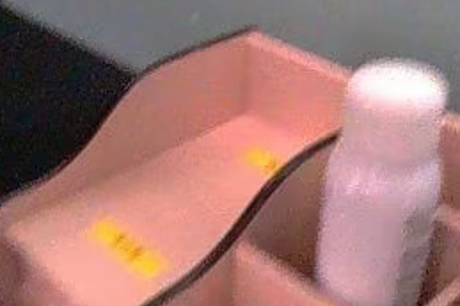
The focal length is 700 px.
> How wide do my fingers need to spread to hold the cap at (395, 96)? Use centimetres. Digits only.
3.2
